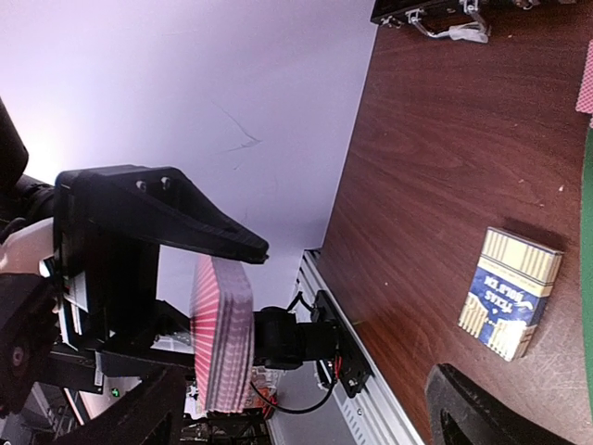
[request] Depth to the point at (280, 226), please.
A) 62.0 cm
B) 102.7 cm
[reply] A
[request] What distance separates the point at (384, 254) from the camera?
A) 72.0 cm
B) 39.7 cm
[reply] B
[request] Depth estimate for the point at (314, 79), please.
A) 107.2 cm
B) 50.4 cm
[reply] B
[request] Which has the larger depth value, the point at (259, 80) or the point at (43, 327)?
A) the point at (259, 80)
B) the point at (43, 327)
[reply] A
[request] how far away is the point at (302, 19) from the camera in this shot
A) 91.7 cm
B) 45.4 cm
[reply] B
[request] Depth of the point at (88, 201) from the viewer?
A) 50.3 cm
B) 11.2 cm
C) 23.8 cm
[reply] B
